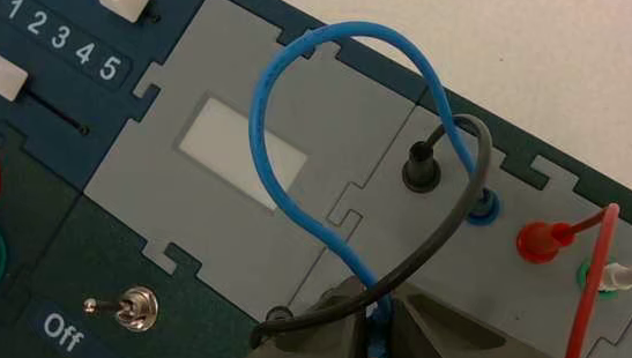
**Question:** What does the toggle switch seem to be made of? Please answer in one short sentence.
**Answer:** It seems to be made of shiny metal.

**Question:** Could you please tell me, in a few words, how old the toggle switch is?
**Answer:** Can't tell from the photo.

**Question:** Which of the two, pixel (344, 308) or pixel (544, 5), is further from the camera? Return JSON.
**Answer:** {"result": "pixel (544, 5)"}

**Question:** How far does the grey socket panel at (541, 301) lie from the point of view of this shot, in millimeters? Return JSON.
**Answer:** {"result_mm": 159}

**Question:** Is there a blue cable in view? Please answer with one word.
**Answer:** Yes

